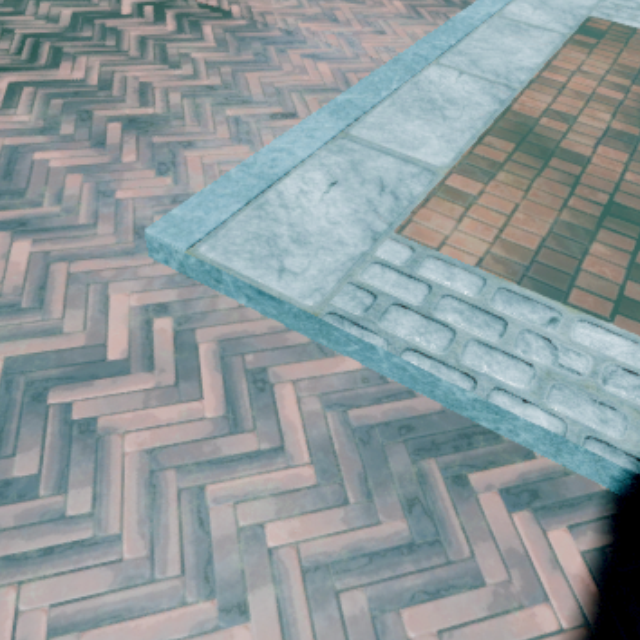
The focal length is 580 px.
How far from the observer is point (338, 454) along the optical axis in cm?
200

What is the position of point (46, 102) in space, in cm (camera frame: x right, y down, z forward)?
(-164, -132, 357)

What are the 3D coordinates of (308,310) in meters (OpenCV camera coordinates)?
(-0.04, -0.04, 2.26)

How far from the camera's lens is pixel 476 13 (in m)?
4.63

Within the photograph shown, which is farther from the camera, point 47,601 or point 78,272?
point 78,272

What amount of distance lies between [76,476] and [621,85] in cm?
413

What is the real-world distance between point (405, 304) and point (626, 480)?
99 centimetres

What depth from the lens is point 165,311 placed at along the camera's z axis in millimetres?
2427

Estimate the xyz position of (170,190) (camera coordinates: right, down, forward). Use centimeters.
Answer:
(-76, -67, 301)

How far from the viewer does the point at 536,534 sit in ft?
5.98

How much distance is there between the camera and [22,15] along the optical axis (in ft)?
14.6

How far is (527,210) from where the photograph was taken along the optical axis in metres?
2.82

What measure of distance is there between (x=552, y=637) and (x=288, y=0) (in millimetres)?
5091

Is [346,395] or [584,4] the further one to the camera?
[584,4]

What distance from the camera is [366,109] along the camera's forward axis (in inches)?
134

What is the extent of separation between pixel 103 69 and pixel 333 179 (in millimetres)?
2051

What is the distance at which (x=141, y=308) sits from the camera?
244cm

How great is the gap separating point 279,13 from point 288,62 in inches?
37.6

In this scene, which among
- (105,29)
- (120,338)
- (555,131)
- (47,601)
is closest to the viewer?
(47,601)

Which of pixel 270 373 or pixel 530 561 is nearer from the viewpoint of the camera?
pixel 530 561

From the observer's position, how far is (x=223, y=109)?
362cm

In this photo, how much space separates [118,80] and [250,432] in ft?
9.30

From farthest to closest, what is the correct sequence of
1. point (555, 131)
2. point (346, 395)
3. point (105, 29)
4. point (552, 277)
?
point (105, 29) → point (555, 131) → point (552, 277) → point (346, 395)
